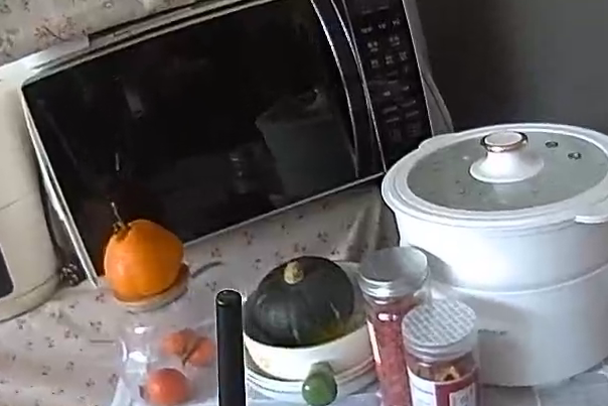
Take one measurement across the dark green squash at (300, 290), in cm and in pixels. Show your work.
Real size ≈ 8.8 cm
Opposite edges: (300, 257), (300, 347)
Apparent size = 347 − 257 = 90 px
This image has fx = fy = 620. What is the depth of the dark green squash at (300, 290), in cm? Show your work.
Distance = focal length × real size ÷ apparent size = 620 × 8.8 ÷ 90 = 60.6 cm
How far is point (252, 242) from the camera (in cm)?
77.8
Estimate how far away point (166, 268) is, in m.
0.598
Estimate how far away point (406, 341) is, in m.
0.460
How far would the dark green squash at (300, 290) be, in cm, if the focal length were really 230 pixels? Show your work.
Distance = focal length × real size ÷ apparent size = 230 × 8.8 ÷ 90 = 22.5 cm
